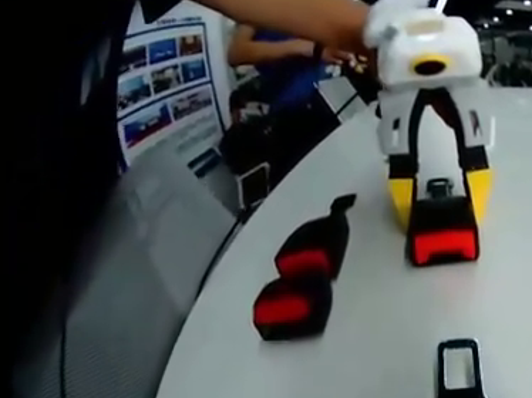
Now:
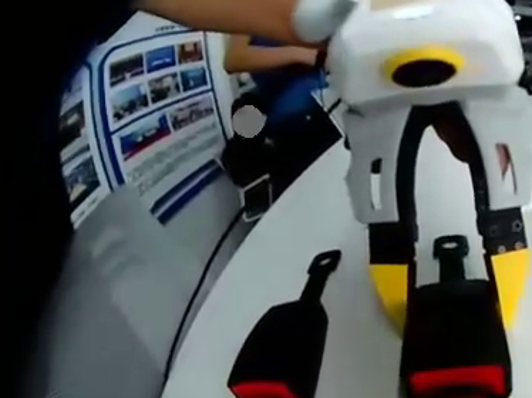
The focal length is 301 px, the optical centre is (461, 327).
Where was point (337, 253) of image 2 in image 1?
[353, 196]
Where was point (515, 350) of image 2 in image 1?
[486, 239]
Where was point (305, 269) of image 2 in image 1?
[326, 208]
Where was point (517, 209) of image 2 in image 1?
[482, 147]
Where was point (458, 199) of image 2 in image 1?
[445, 155]
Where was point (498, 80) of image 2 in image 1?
[468, 73]
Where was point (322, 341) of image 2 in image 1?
[346, 240]
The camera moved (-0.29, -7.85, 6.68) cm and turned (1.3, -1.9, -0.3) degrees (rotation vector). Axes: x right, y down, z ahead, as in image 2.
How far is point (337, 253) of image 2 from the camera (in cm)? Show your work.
In image 1: (353, 196)
Lens distortion: too large to triangulate
Depth ≈ 24.3 cm
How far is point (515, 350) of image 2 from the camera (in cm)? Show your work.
In image 1: (486, 239)
Lens distortion: small
Corrected for the turn = (486, 239) rotated by (-1.3, 1.9, 0.3) degrees = (496, 246)
Disparity in y = 246 - 350 = -104 px
Pixels from centre = 246 - 327 = -81 px
Depth = (focal length * move down - pixels from centre * move ahead) / disparity = (301 * (-7.85) - (-81) * 6.68) / (-104) = (-2362.85 - (-541.08)) / (-104) = -1821.77 / (-104) = 17.5 cm
